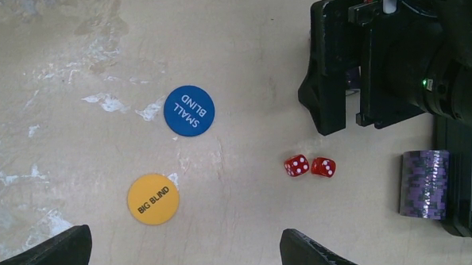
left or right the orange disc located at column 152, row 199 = left
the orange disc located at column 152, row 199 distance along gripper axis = 12.0 centimeters
